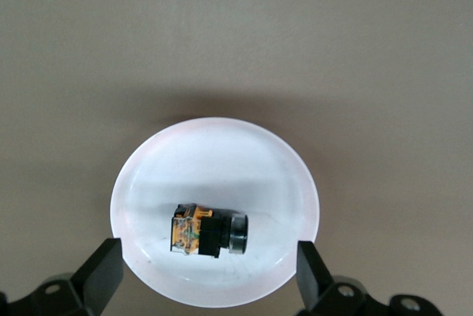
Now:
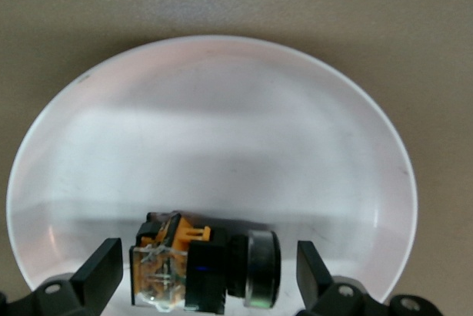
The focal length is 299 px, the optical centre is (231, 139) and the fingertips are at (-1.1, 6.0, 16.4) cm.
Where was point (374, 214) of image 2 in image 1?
[301, 204]
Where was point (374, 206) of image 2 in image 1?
[300, 200]
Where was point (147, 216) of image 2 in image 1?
[178, 206]
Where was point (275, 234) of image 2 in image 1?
[246, 215]
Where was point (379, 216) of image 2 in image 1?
[303, 205]
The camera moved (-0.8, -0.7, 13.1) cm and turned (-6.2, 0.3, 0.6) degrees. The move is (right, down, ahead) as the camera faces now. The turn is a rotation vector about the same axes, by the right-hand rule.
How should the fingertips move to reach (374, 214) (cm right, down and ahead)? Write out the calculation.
Match in image 1: (301, 204)
Lens distortion: small
Corrected for the turn = (301, 204) rotated by (6.2, -0.3, -0.6) degrees = (299, 170)
Parallax in x = 299 - 374 = -75 px
Pixels from centre = 299 - 231 = 68 px
Depth = (focal length · move right - pixels from centre · move ahead) / parallax = (299 · (-0.8) - 68 · 13.1) / (-75) = (-239.2 - 890.8) / (-75) = -1130 / (-75) = 15.1 cm
Right of the camera = (x - centre x) · depth / focal length = (374 - 231) · 15.1 / 299 = 7.2 cm
Down from the camera = (y - centre y) · depth / focal length = (214 - 139) · 15.1 / 299 = 3.8 cm
From the fingertips = (right, down, depth) - fingertips = (7.2, 3.8, 15.1) - (-1.1, 6.0, 16.4) = (8.3, -2.2, -1.3) cm
Between the fingers? no
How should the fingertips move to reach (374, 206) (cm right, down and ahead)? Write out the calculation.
Match in image 1: (300, 200)
Lens distortion: small
Corrected for the turn = (300, 200) rotated by (6.2, -0.3, -0.6) degrees = (298, 166)
Parallax in x = 298 - 374 = -76 px
Pixels from centre = 298 - 231 = 67 px
Depth = (focal length · move right - pixels from centre · move ahead) / parallax = (299 · (-0.8) - 67 · 13.1) / (-76) = (-239.2 - 877.7) / (-76) = -1116.9 / (-76) = 14.7 cm
Right of the camera = (x - centre x) · depth / focal length = (374 - 231) · 14.7 / 299 = 7.0 cm
Down from the camera = (y - centre y) · depth / focal length = (206 - 139) · 14.7 / 299 = 3.3 cm
From the fingertips = (right, down, depth) - fingertips = (7.0, 3.3, 14.7) - (-1.1, 6.0, 16.4) = (8.1, -2.7, -1.7) cm
Between the fingers? no
